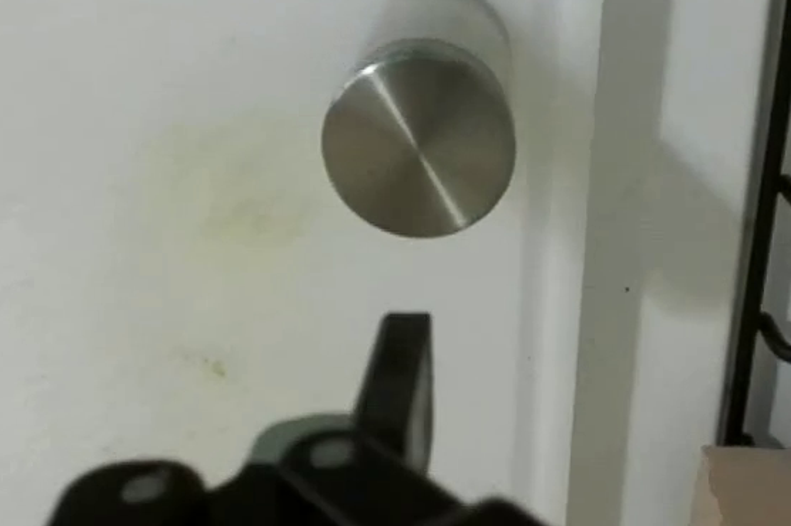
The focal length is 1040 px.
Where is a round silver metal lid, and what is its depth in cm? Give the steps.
Pixel: (418, 132)
Opposite edges: (353, 211), (491, 73)
Size in pixels = √((491 − 353)² + (211 − 73)²) = 195 px
Actual size ≈ 4.5 cm
Depth = focal length × actual size ÷ size in pixels = 1040 × 4.5 ÷ 195 = 24.0 cm
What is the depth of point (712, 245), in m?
0.396
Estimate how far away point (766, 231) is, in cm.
39.4
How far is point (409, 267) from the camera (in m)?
0.354
